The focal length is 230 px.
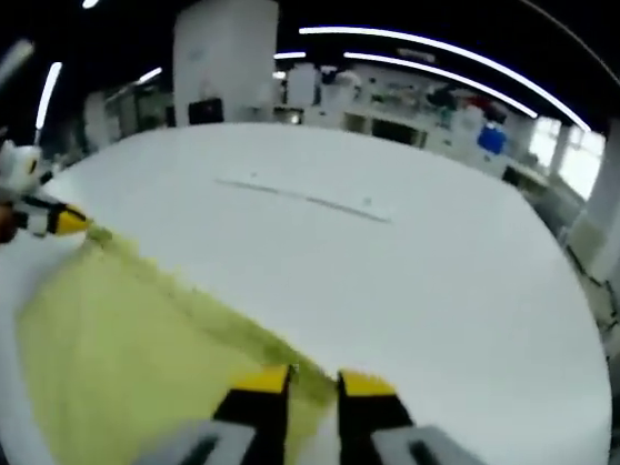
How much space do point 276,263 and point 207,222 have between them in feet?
0.402

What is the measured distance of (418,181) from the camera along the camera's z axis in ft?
1.497

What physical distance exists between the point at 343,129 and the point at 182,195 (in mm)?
2100

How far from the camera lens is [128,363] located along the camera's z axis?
0.113 m

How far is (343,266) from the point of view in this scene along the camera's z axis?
0.223m

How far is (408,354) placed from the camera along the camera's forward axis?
0.145 m

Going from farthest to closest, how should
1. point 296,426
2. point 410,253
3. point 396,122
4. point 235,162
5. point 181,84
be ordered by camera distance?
point 181,84 > point 396,122 > point 235,162 > point 410,253 > point 296,426

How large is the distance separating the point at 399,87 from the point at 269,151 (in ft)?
20.667

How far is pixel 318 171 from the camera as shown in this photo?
1.450 ft

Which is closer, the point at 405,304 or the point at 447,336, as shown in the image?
the point at 447,336

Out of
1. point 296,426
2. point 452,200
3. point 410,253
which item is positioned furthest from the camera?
point 452,200

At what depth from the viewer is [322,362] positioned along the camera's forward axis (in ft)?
0.462

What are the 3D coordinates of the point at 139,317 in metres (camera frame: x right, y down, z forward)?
(-0.145, 0.067, 0.149)

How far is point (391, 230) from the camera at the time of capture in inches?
11.17

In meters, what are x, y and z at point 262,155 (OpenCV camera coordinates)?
(-0.109, -0.182, 0.521)

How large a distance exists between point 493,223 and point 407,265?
0.902ft

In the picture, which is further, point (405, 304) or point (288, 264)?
point (288, 264)

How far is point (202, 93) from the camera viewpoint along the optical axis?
2107 millimetres

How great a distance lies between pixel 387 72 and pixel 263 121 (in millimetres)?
4444

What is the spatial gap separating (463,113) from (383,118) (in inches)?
32.03

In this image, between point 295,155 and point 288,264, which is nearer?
point 288,264

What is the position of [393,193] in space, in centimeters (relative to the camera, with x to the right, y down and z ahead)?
(14.4, -7.0, 38.2)

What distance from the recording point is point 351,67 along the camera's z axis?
507.8cm
